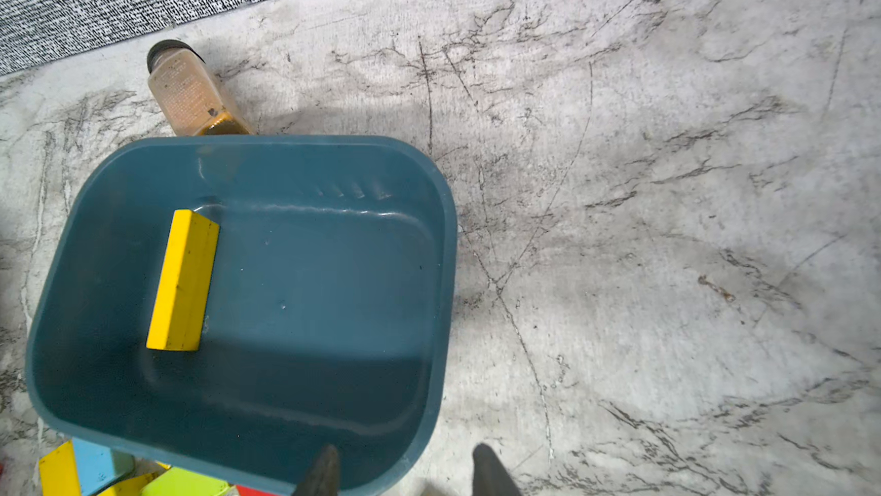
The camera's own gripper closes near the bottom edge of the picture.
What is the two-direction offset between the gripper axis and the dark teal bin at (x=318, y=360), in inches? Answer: left by 2.3 in and down by 2.4 in
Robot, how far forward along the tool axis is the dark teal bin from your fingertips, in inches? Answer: 4.5 in
